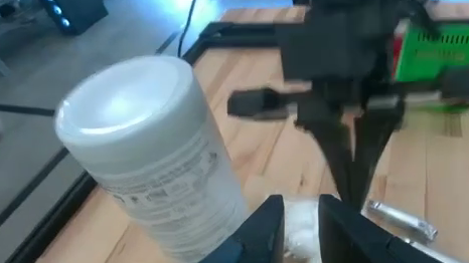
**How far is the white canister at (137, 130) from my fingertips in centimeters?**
roughly 14.1cm

